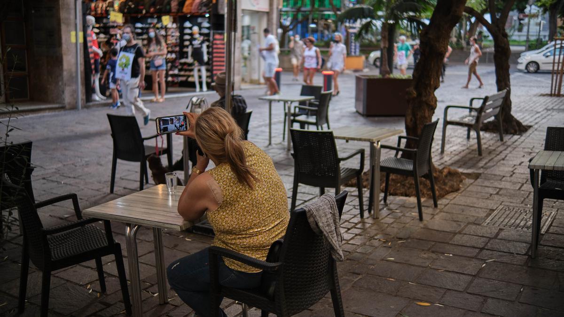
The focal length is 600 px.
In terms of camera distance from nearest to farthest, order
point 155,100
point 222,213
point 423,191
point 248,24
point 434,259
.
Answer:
point 222,213, point 434,259, point 423,191, point 155,100, point 248,24

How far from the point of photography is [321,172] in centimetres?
565

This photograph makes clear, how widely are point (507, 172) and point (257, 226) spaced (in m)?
5.67

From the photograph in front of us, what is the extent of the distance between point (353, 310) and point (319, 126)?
696 cm

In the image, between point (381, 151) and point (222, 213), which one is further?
point (381, 151)

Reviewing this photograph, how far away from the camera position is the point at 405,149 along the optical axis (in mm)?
5684

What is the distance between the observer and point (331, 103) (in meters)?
15.9

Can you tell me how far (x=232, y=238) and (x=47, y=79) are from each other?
1202cm

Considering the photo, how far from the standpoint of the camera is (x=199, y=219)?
10.6 ft

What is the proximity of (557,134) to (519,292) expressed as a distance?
75.2 inches

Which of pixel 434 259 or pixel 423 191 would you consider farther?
pixel 423 191

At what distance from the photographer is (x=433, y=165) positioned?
24.2ft

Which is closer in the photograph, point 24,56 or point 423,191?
point 423,191

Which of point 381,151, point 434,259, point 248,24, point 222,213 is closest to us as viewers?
point 222,213

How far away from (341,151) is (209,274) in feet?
20.8

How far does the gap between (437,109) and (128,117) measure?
9.56 m

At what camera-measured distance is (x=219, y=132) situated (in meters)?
3.00

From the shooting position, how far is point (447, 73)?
27.9 metres

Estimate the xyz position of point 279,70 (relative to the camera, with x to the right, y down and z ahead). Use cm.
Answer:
(-8, -262, 1783)

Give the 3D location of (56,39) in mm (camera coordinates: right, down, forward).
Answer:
(-5003, -2640, 13352)

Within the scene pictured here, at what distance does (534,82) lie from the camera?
73.3 ft

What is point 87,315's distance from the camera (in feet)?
12.5

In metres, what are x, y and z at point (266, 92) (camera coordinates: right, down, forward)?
(-0.48, -2.01, 18.33)
